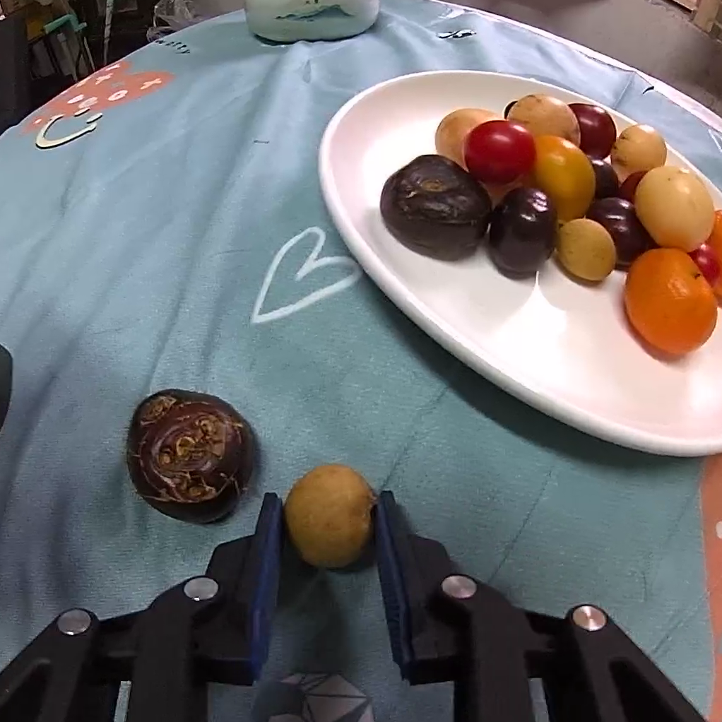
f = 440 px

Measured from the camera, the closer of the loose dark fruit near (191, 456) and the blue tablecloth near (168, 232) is the loose dark fruit.
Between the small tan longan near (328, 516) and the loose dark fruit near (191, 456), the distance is 44 millimeters.
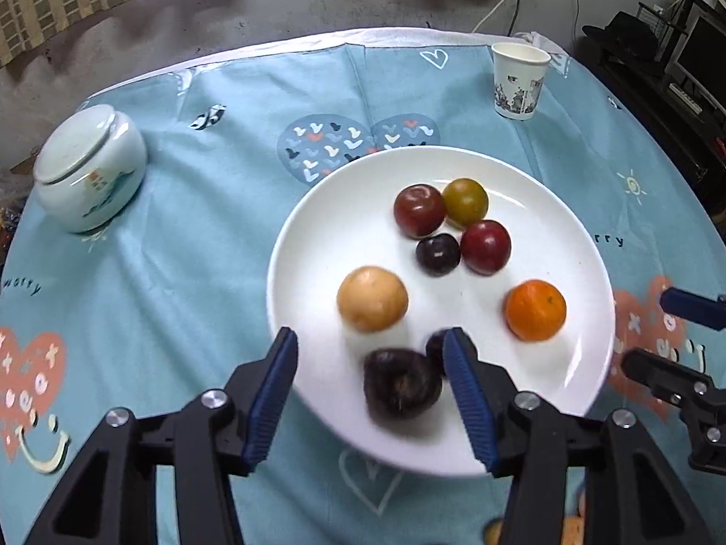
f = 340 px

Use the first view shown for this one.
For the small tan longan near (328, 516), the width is 24 millimeters.
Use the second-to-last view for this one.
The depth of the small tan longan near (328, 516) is 109 millimeters.
